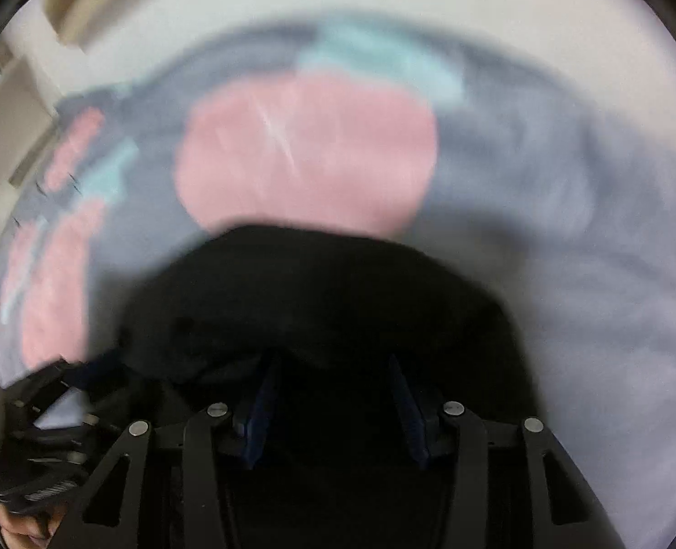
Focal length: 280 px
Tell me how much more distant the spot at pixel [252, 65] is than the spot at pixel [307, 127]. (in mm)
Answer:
61 mm
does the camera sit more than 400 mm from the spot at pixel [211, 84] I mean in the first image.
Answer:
nope
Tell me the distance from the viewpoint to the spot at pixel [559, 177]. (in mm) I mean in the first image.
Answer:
137 mm
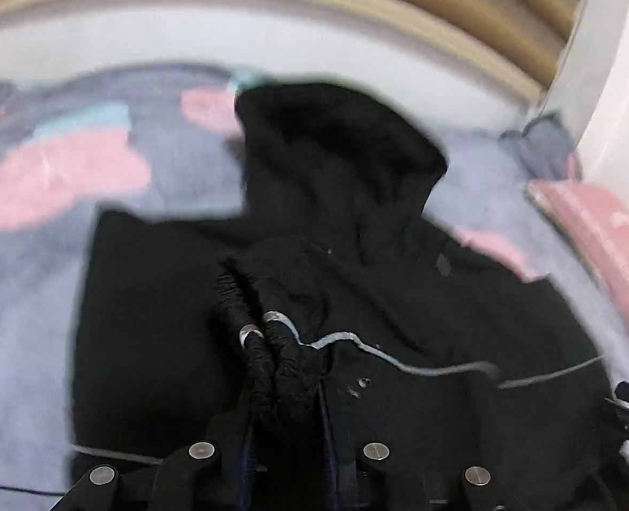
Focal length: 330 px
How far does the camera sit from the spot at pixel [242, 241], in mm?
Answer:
234 mm
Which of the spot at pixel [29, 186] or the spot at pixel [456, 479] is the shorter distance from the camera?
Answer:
the spot at pixel [456, 479]
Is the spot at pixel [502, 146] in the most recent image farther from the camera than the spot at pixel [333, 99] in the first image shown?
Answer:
yep
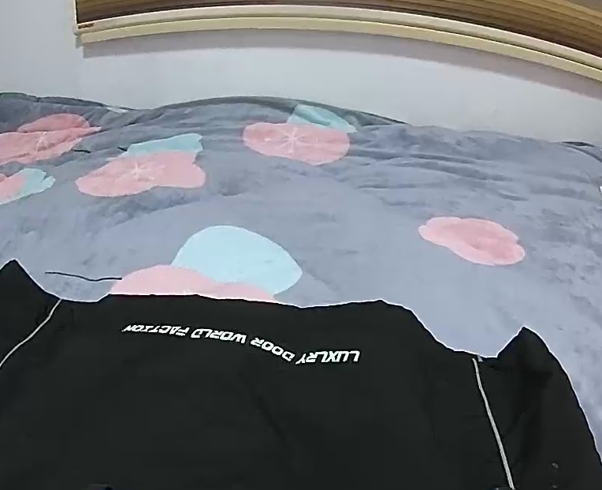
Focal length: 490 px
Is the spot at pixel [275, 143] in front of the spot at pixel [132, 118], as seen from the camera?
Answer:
yep
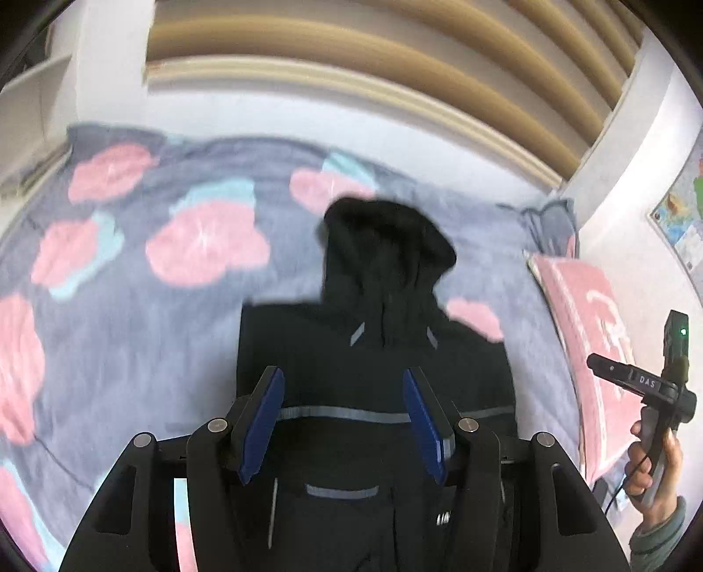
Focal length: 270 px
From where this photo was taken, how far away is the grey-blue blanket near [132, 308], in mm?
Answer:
315 mm
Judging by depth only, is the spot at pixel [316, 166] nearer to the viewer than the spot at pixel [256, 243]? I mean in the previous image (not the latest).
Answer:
nope
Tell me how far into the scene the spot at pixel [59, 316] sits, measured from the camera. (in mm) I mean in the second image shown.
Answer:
169 mm
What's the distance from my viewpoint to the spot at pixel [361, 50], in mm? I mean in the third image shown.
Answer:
984 mm
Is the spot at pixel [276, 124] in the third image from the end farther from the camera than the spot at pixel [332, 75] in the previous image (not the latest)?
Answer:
nope
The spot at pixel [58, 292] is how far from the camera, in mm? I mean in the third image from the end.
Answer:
180 mm
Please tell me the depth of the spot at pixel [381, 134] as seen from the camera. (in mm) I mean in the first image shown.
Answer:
176 mm
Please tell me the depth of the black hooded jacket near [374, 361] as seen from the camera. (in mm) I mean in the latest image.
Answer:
383 mm
